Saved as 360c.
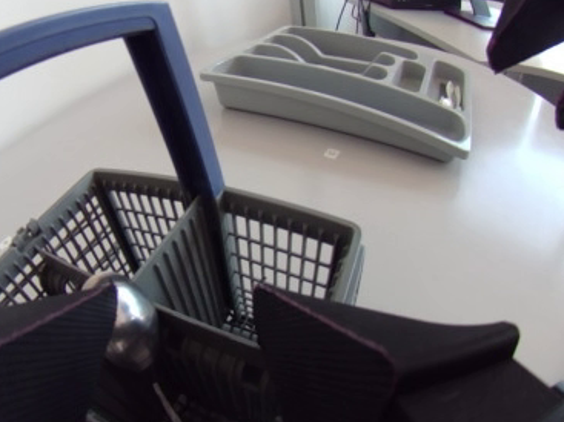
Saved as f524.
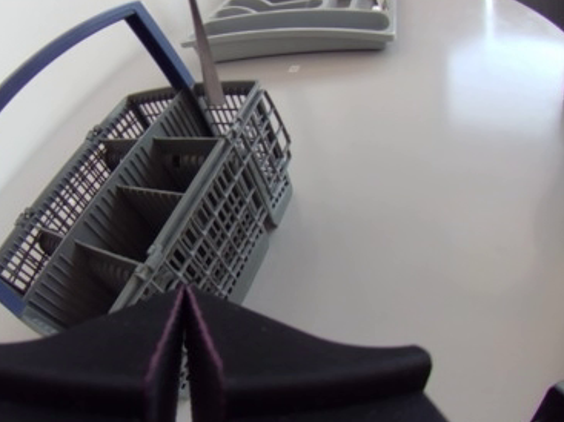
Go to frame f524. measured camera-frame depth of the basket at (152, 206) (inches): 8.6
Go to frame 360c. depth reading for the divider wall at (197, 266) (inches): 6.1
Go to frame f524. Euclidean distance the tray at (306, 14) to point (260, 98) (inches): 14.2
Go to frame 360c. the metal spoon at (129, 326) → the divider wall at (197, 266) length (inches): 2.1
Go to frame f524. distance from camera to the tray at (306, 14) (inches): 20.1
